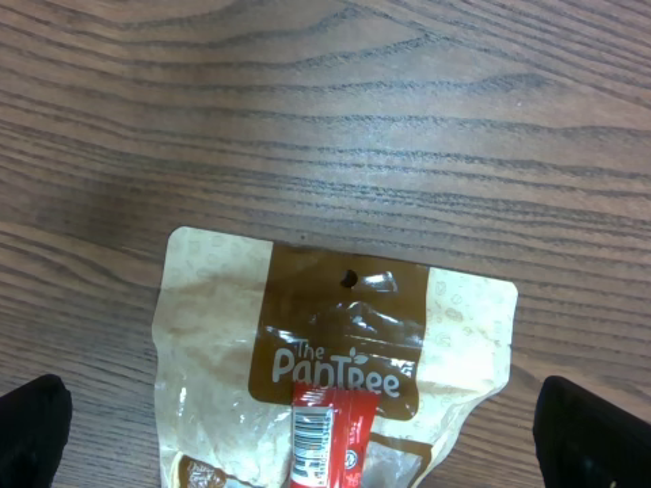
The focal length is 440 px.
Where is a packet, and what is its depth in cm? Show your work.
Pixel: (282, 316)
Endpoints: (157, 354), (477, 403)
Span in the image = sqrt((477 - 157)^2 + (403 - 354)^2) = 324 px
Physical span ≈ 14.3 cm
Depth = focal length * physical span / span in the image = 440 * 14.3 / 324 = 19.4 cm
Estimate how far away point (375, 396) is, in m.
0.176
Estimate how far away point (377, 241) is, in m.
0.194
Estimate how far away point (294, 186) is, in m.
0.187
